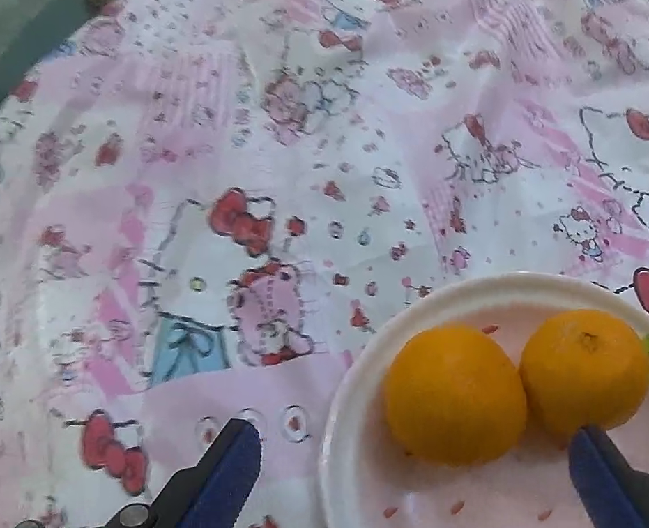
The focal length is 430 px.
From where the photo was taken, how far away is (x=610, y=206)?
0.234 m

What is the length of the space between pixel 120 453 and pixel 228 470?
140 mm

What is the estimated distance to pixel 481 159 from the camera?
0.268 m

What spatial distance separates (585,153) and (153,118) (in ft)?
1.139

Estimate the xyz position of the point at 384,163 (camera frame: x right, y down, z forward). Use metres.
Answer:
(0.036, -0.064, 0.267)

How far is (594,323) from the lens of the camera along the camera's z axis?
0.522ft

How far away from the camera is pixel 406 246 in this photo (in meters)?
0.235

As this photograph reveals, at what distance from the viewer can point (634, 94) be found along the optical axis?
281 millimetres

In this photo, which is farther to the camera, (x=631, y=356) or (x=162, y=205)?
(x=162, y=205)

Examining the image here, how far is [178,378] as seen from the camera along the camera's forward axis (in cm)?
21.3

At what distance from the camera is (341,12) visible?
1.295ft

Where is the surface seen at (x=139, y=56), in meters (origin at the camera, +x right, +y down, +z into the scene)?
(-0.196, -0.210, 0.372)

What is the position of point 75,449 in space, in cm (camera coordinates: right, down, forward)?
(-13.8, 9.1, 18.6)

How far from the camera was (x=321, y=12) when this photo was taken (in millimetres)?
383

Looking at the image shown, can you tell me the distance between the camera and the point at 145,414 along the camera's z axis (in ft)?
0.672

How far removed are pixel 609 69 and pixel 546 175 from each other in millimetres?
163

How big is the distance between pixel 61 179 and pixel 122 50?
0.152 meters

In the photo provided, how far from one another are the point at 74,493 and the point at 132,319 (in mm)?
106

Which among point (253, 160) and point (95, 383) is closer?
point (95, 383)

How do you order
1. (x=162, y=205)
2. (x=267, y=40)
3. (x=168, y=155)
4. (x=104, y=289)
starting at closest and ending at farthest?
(x=104, y=289) → (x=162, y=205) → (x=168, y=155) → (x=267, y=40)

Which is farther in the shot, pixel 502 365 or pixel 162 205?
pixel 162 205

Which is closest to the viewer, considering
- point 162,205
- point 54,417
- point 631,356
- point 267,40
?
point 631,356

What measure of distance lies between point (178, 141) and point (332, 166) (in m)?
0.146
